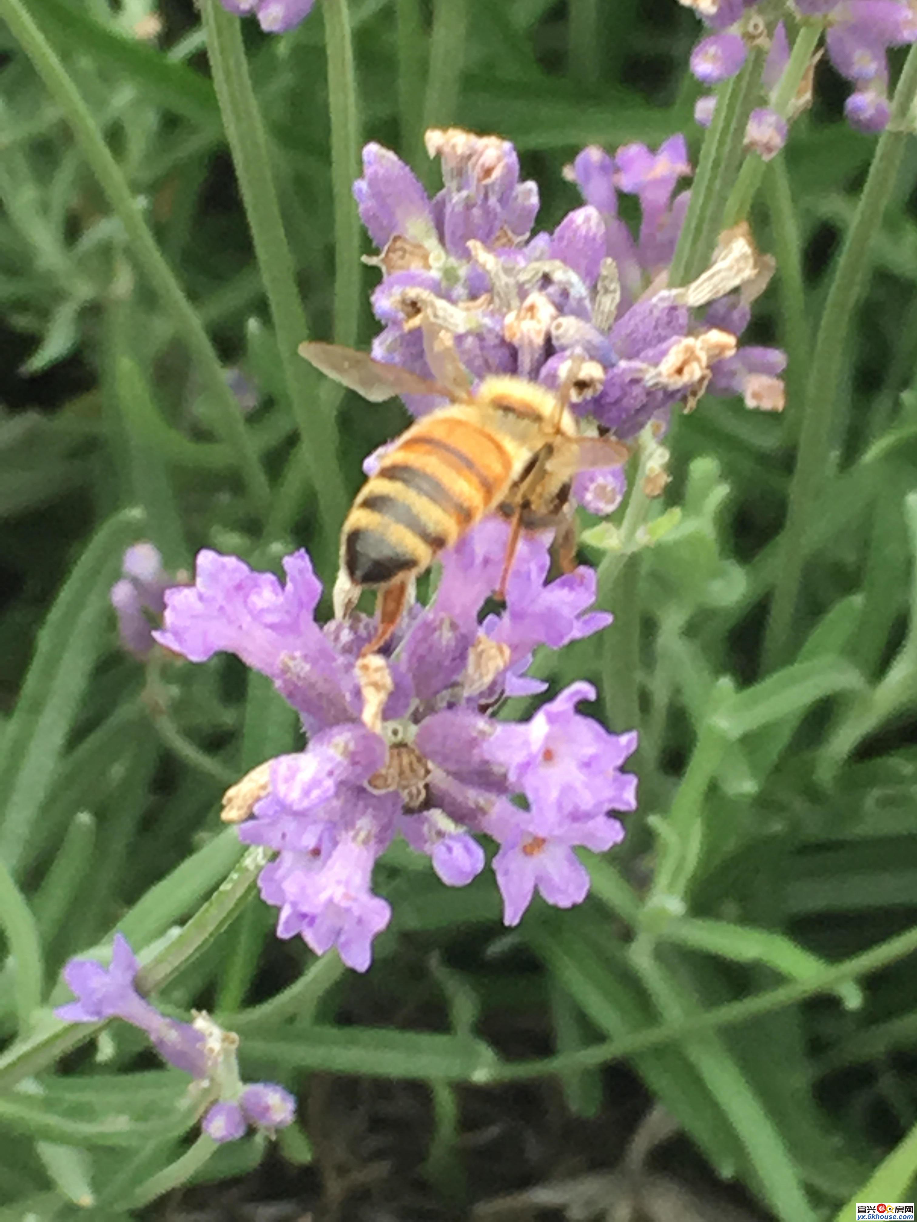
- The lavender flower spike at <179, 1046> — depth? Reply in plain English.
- It's 109mm away.
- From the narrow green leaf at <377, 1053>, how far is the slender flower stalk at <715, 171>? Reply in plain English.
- 56mm
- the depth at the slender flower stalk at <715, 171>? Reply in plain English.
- Close to 108mm.
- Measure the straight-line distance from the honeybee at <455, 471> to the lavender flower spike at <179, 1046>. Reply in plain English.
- 35mm or so.
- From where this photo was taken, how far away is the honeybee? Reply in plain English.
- It's roughly 96mm from the lens.
